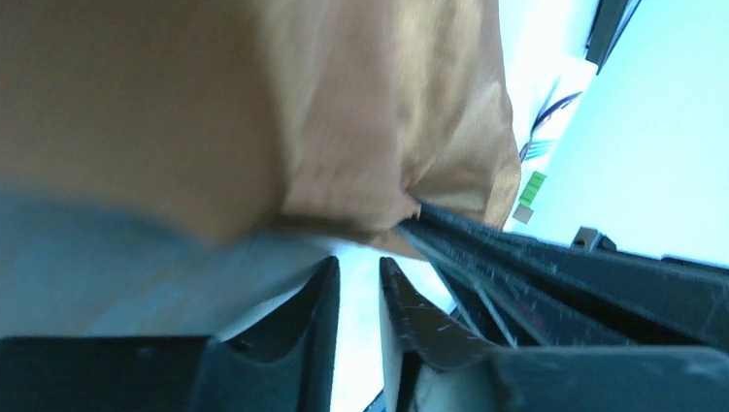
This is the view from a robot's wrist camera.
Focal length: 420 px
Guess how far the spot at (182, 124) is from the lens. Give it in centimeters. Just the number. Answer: 6.9
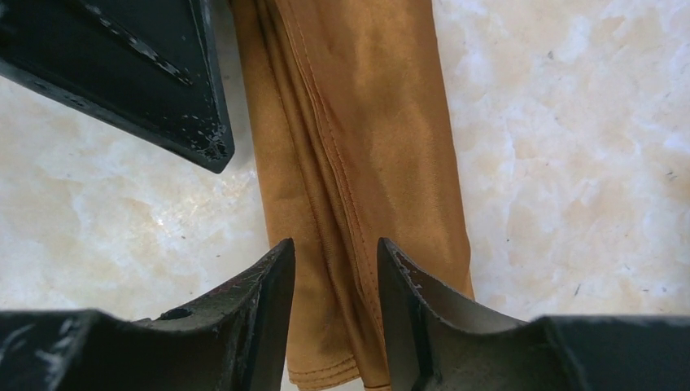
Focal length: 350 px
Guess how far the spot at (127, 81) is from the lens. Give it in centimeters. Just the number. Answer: 10.4
